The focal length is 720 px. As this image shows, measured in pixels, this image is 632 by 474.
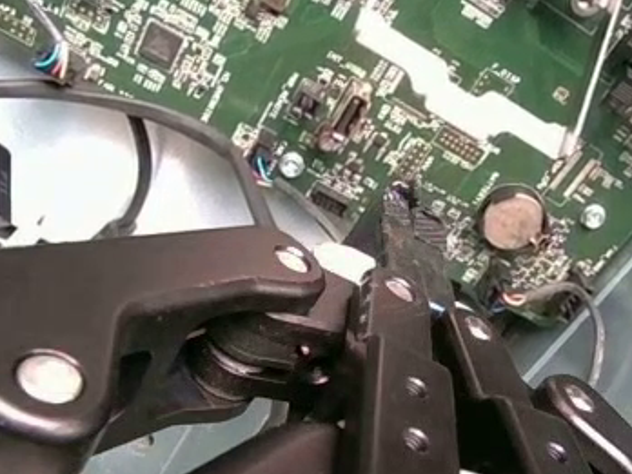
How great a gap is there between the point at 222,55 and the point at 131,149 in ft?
0.16

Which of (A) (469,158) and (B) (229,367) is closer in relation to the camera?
(B) (229,367)

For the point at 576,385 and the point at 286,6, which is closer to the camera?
the point at 576,385

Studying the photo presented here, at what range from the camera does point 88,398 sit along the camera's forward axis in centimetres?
7.1

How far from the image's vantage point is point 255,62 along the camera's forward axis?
8.63 inches

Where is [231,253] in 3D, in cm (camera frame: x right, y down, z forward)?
(-1.3, 0.3, 10.9)

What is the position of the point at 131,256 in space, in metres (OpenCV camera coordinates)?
(-0.024, 0.003, 0.096)

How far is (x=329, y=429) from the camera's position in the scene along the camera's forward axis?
0.09 meters

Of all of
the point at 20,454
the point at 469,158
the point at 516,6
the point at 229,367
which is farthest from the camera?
the point at 469,158

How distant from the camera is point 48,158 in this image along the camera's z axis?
25.2 cm

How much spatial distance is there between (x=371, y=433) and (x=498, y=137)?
0.534ft

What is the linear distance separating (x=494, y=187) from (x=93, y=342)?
178 mm

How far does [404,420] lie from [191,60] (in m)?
0.16

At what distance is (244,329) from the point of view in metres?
0.11

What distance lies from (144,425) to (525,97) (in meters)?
0.16

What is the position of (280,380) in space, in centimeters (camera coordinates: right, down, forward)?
(-0.6, 2.3, 11.4)

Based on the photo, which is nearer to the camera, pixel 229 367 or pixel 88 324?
pixel 88 324

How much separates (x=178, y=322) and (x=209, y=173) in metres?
0.16

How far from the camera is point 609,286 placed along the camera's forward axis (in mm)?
239

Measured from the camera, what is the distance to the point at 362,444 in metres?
0.08

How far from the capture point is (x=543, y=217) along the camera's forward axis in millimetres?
231

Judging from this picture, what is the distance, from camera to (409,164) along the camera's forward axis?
0.759ft

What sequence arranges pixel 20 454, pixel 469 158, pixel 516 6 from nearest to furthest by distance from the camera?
pixel 20 454
pixel 516 6
pixel 469 158
